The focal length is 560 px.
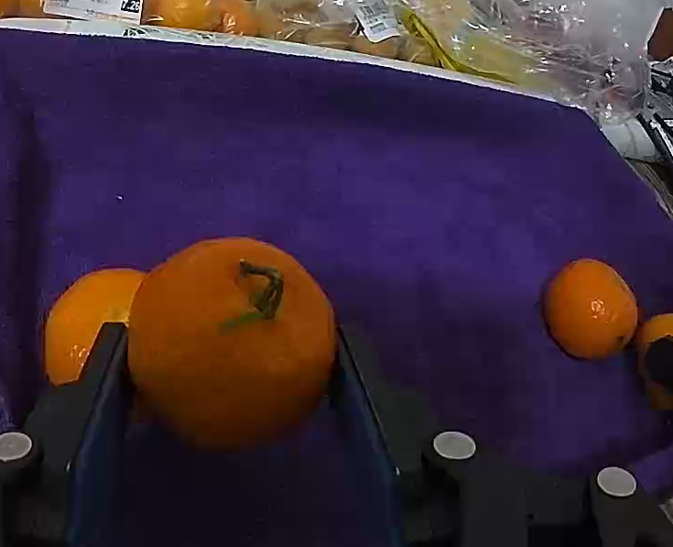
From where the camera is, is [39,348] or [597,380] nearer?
[39,348]

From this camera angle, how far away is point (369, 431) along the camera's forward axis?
9.1 centimetres

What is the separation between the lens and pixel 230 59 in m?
0.22

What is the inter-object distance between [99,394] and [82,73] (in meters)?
0.16

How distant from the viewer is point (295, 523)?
0.473 ft

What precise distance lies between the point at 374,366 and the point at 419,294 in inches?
4.45

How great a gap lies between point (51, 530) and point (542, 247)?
0.803ft

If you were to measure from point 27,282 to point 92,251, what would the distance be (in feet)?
0.09

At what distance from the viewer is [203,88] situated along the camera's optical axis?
0.722 feet

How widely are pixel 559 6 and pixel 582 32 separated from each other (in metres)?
0.02

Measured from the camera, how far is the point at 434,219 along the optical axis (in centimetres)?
24.7

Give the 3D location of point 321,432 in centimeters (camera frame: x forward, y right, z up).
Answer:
(16.5, -0.3, -4.8)

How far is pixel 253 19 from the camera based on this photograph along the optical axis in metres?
0.28

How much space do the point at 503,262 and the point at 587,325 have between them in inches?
2.07

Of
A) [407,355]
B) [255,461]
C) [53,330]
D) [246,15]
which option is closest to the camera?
[53,330]

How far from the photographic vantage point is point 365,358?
108mm

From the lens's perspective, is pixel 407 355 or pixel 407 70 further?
pixel 407 70

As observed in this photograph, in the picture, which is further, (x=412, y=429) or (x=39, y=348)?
(x=39, y=348)

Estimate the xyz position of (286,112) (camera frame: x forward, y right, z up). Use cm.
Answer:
(24.1, -2.1, 7.1)

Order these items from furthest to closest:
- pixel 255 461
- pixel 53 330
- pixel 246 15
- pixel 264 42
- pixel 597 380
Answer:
pixel 246 15 → pixel 264 42 → pixel 597 380 → pixel 255 461 → pixel 53 330

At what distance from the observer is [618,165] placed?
0.960 feet

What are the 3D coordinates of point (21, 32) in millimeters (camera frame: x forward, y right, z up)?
(180, -122, 93)

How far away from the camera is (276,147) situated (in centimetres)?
23.8
